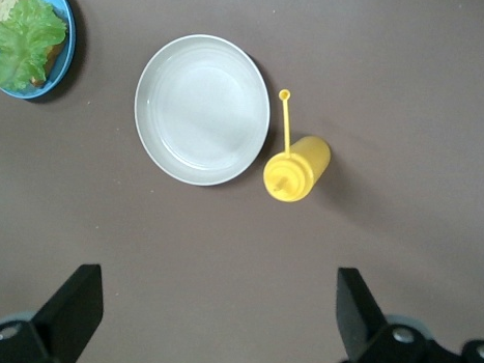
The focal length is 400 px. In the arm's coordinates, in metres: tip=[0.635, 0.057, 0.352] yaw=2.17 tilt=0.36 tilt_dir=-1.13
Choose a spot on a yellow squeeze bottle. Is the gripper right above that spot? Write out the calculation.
Yellow squeeze bottle: pixel (291, 172)
Where the gripper would land: (337, 160)
Gap right in the image ~ -0.021 m
Gap up in the image ~ 0.008 m, ignoring height (the point only appears below the landing spot because of the viewpoint)
Image right, in the arm's axes = (cos(yaw), sin(yaw)) = (cos(2.17), sin(2.17)) = (-0.564, 0.826)
Image up, in the arm's axes = (-sin(yaw), cos(yaw)) = (-0.826, -0.564)
Move = gap right * image right + gap up * image up = -0.021 * (-0.564, 0.826) + 0.008 * (-0.826, -0.564) = (0.005, -0.022) m
Target = tip + move = (0.635, 0.057) + (0.005, -0.022) = (0.640, 0.035) m
Length of the move = sqrt(0.005**2 + (-0.022)**2) = 0.023 m
Lined up (within 0.02 m)? 0.023 >= 0.02, so no
